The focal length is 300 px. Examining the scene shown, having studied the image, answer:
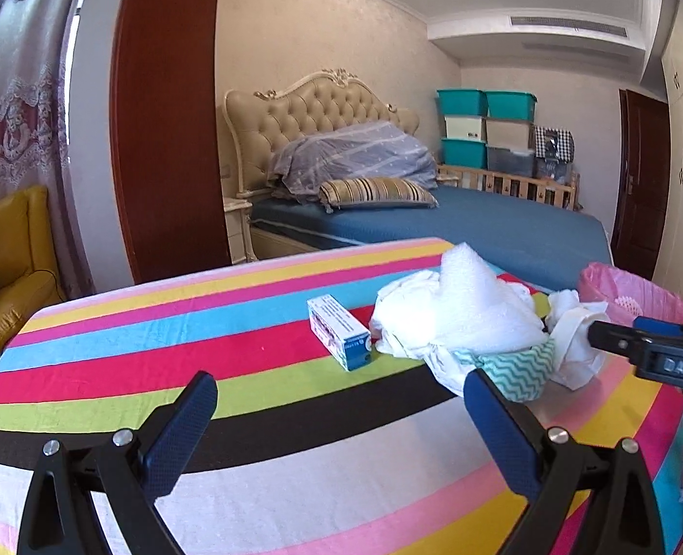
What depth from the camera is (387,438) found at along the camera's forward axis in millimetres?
176

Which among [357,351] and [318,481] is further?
[357,351]

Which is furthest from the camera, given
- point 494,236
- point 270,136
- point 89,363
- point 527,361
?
point 270,136

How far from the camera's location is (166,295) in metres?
0.377

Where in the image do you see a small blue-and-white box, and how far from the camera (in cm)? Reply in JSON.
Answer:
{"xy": [340, 332], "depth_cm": 23.7}

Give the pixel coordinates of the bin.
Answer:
[633,298]

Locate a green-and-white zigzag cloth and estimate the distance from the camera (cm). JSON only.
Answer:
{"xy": [519, 371], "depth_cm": 17.7}

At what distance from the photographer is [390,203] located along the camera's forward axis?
140.3 centimetres

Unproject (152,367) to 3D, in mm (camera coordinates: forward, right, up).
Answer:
(240, -183, -85)

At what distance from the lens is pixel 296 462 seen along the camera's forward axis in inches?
6.34

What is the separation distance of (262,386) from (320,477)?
96mm

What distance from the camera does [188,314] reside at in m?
0.329

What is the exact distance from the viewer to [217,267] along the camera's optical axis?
0.758 m

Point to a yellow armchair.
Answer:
(1,257)

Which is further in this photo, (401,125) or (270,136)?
(401,125)

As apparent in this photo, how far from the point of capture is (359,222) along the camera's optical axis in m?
1.262

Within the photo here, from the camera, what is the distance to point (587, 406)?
16.8cm

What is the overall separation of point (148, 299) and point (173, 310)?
0.068 metres

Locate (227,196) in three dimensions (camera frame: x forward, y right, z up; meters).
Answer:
(1.900, -0.774, 0.558)

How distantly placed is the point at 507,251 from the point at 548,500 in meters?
0.973

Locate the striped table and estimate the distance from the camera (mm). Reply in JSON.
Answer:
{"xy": [254, 461], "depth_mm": 160}

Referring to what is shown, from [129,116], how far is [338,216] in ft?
3.272
